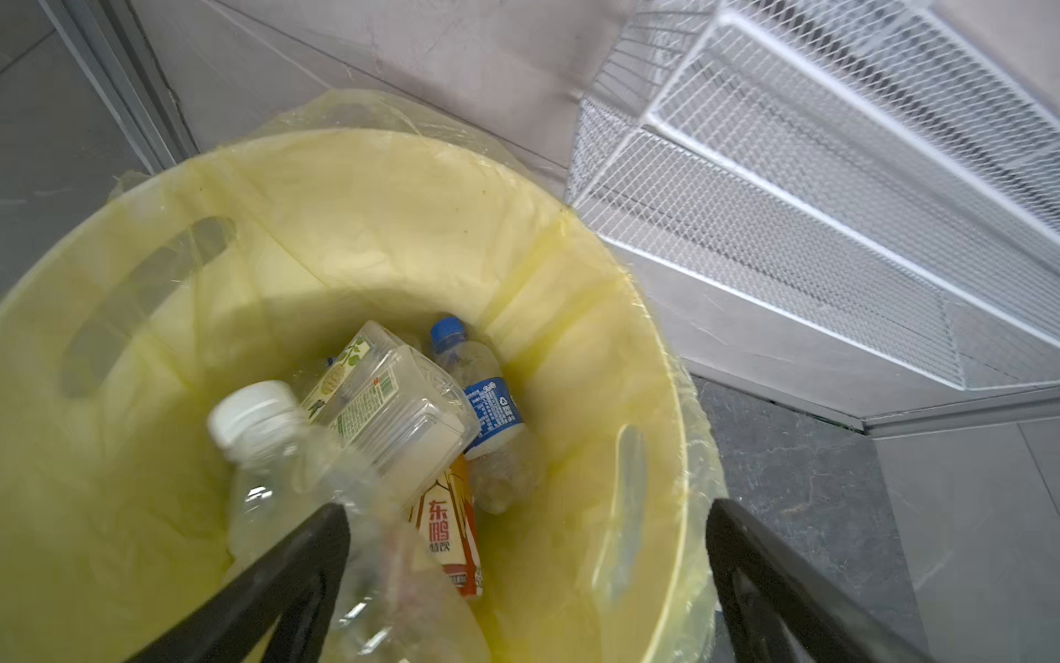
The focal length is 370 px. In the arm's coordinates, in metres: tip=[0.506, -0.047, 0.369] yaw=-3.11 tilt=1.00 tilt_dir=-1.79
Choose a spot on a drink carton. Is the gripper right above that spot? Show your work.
Drink carton: at (445, 528)
Where the gripper would land: (431, 528)
Gap right in the picture ≈ 0.009 m
Gap up in the picture ≈ 0.000 m
Picture right, in the arm's axes = (cos(yaw), sin(yaw)) = (cos(-3.11), sin(-3.11)) = (-1.000, -0.032)
Picture up, in the arm's axes = (-sin(yaw), cos(yaw)) = (0.032, -1.000)
Move = gap right · picture right + gap up · picture up = 0.009 · (-1.000, -0.032) + 0.000 · (0.032, -1.000) = (-0.009, 0.000) m
Goal = tip + move = (0.506, -0.047) + (-0.009, 0.000) = (0.497, -0.047) m
Distance to move = √((-0.009)² + 0.000²) = 0.009 m
Lined up (within 0.02 m)? 0.009 < 0.02, so yes
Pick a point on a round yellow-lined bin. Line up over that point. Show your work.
Round yellow-lined bin: at (373, 230)
Where the gripper would land: (431, 528)
Gap right in the picture ≈ -0.061 m
Gap up in the picture ≈ 0.157 m
Picture right, in the arm's axes = (cos(yaw), sin(yaw)) = (cos(-3.11), sin(-3.11)) = (-1.000, -0.032)
Picture up, in the arm's axes = (-sin(yaw), cos(yaw)) = (0.032, -1.000)
Move = gap right · picture right + gap up · picture up = -0.061 · (-1.000, -0.032) + 0.157 · (0.032, -1.000) = (0.066, -0.155) m
Goal = tip + move = (0.506, -0.047) + (0.066, -0.155) = (0.572, -0.202) m
Distance to move = √(0.066² + (-0.155)²) = 0.168 m
Lined up before moving (within 0.02 m)? 0.168 ≥ 0.02, so no
